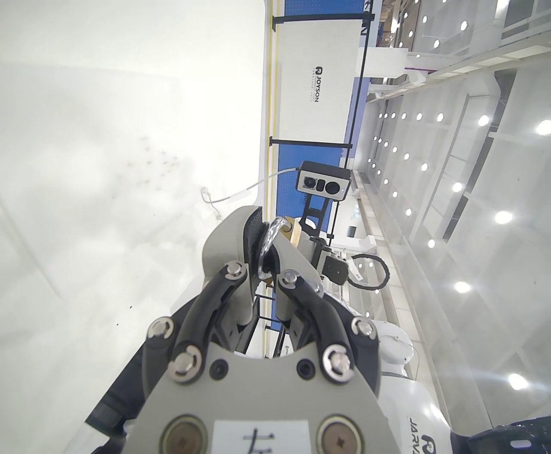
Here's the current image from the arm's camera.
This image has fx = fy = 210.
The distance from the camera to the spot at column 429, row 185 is 14 feet.
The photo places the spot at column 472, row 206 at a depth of 10 feet.
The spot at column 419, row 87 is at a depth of 15 feet.
